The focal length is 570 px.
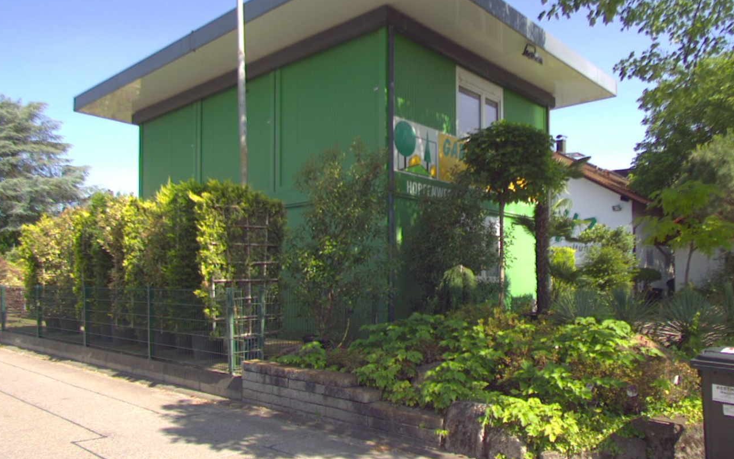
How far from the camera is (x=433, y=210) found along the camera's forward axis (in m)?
9.06

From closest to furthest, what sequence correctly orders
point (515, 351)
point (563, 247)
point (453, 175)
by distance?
point (515, 351) < point (453, 175) < point (563, 247)

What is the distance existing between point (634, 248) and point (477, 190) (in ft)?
22.2

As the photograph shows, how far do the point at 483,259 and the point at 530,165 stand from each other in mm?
1797

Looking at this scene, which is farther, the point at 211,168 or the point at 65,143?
the point at 65,143

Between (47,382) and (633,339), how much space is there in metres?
8.09

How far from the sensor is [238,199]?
799 centimetres

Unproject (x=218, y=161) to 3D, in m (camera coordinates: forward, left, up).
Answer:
(13.19, 3.36, 1.48)

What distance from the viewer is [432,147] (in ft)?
34.9

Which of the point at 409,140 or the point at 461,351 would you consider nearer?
the point at 461,351

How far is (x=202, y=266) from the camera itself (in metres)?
8.17

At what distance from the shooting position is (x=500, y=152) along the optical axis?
9.71m

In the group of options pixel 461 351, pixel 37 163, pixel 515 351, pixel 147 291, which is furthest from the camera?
pixel 37 163

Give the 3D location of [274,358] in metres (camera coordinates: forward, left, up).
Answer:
(8.46, 1.37, -1.87)

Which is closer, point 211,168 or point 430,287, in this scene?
point 430,287

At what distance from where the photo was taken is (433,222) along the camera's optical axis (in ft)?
30.1

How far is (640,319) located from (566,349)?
1831 millimetres

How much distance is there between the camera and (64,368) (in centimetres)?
1000

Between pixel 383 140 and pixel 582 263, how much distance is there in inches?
243

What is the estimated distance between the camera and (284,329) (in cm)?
839

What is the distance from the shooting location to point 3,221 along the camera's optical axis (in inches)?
2112

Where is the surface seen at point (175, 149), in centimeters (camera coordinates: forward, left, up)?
(1457, 476, 193)

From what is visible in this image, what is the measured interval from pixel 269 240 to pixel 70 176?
54433mm
